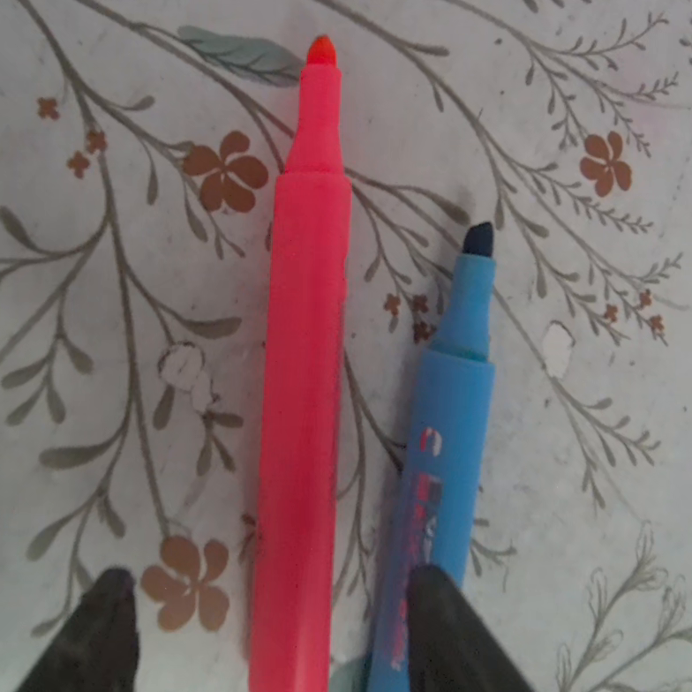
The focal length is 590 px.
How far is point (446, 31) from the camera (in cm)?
12.9
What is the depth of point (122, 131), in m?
0.113
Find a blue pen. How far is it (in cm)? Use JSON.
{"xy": [430, 533], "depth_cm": 11.6}
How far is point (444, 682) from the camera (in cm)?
7.0
